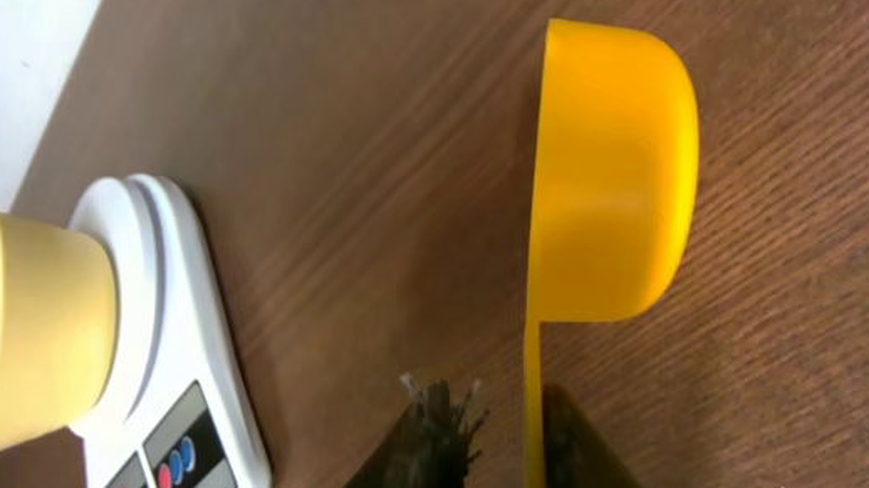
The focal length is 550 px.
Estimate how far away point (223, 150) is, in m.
0.304
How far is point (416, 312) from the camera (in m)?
0.194
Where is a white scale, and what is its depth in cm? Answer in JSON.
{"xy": [170, 435], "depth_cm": 25.5}
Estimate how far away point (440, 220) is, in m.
0.193
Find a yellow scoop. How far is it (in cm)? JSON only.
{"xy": [616, 133], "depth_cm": 10.4}
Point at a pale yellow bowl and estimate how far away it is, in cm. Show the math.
Pixel: (39, 267)
Opposite edges: (41, 225), (41, 435)
Apparent size = 435 − 225 = 210 px
Physical size ≈ 9.8 cm
Distance = focal length × physical size ÷ apparent size = 550 × 9.8 ÷ 210 = 25.7 cm
